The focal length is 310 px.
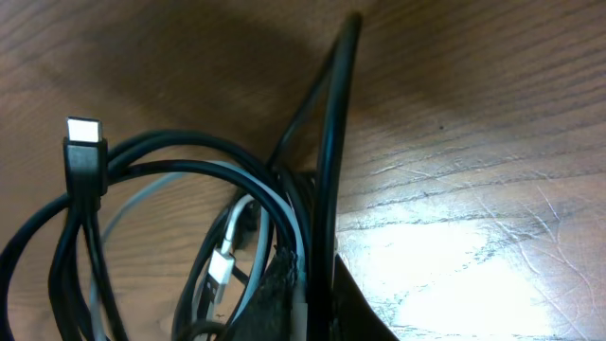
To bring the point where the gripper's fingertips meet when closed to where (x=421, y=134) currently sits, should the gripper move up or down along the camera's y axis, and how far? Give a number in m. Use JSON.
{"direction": "up", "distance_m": 0.051}

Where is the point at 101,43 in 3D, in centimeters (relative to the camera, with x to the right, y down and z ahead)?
(-13.6, -8.7, 20.9)

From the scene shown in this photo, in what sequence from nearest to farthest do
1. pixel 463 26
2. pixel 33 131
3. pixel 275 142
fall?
pixel 463 26 → pixel 275 142 → pixel 33 131

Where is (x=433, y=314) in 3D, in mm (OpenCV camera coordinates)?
(70, 76, 160)

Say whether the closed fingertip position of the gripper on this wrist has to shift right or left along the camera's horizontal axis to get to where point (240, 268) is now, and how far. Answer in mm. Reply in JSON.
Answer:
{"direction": "left", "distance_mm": 39}

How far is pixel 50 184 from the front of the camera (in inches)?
10.50

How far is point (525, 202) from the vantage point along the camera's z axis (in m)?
0.133

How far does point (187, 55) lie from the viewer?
0.604 feet

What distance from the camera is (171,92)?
0.638ft

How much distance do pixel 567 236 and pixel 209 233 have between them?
185mm

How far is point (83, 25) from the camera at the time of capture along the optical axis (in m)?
0.212

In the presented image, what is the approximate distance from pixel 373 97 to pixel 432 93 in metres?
0.026

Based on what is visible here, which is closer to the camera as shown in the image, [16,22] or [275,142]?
[275,142]

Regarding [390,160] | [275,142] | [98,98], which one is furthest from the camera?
[98,98]

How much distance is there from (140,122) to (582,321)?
0.265m

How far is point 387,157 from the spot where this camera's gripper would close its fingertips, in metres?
0.082

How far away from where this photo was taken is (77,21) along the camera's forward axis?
214 millimetres

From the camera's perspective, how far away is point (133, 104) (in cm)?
20.9

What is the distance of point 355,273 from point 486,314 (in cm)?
6.6

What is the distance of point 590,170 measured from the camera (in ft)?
0.400

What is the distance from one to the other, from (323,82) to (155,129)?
0.121m

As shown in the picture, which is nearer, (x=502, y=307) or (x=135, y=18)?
(x=502, y=307)

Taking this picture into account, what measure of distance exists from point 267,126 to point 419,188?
0.087 metres

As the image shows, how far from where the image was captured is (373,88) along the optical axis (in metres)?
0.148

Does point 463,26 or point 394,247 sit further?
point 394,247

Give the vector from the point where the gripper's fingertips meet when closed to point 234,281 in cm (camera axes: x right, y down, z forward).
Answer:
(-4.5, 4.3, 11.7)

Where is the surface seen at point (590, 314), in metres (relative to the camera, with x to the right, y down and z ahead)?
(0.126, 0.063, 0.132)
